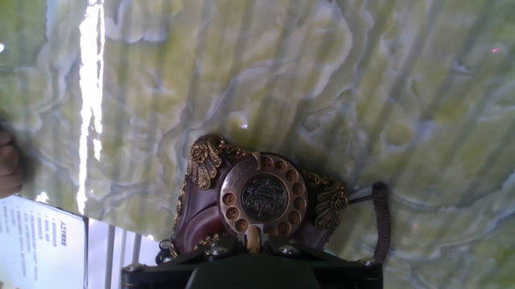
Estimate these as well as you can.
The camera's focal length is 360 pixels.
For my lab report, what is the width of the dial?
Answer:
Roughly 8.1 centimeters.
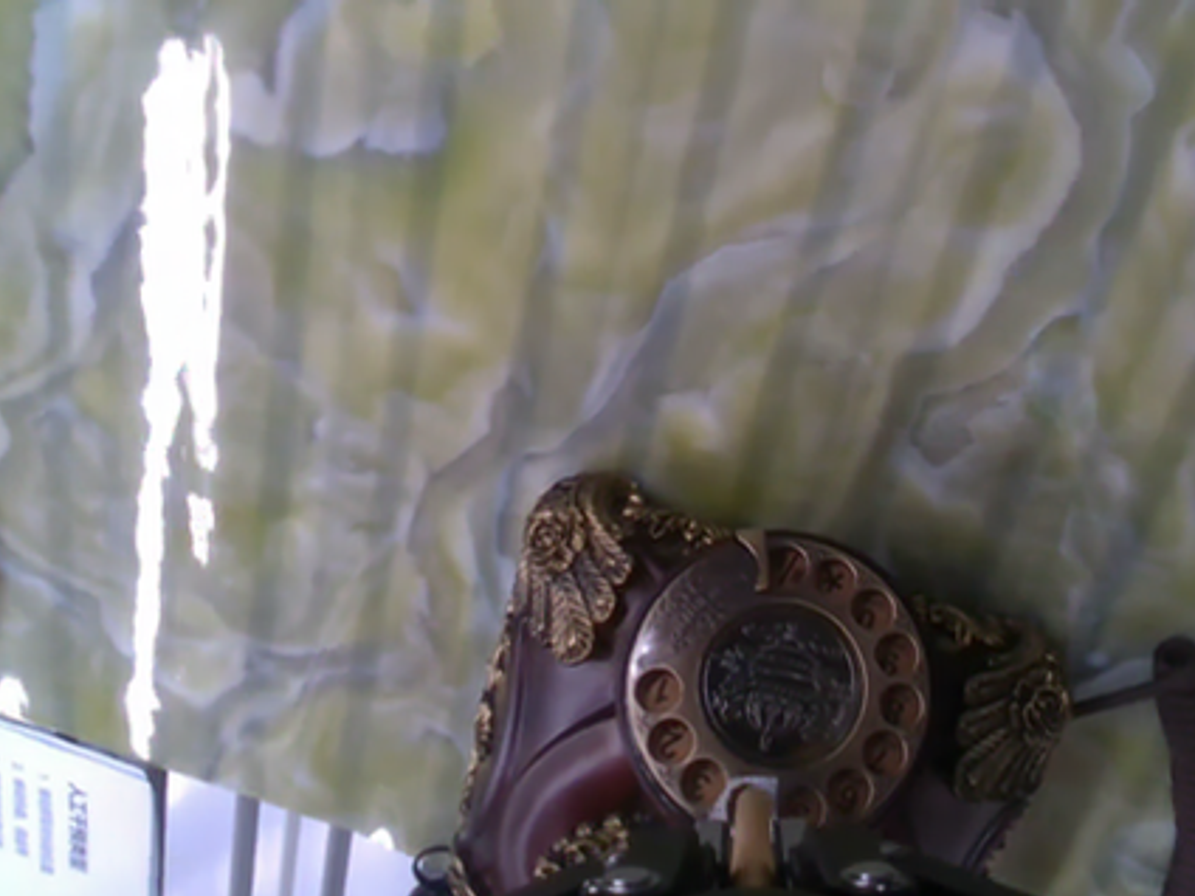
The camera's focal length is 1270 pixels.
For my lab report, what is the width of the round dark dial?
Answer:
Roughly 4.2 centimeters.
